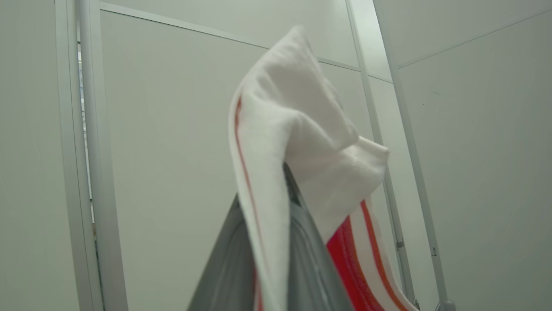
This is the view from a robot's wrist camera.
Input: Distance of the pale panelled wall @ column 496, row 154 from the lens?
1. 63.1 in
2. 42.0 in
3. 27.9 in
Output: 3
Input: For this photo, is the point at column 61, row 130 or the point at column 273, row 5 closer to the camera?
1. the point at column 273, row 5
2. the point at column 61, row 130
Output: 2
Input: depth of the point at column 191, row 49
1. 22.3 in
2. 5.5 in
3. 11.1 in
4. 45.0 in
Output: 1
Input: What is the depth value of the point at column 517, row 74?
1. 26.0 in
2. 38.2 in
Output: 1
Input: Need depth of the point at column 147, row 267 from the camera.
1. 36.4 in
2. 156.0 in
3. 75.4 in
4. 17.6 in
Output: 4
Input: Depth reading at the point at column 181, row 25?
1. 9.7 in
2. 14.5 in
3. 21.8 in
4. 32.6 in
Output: 3
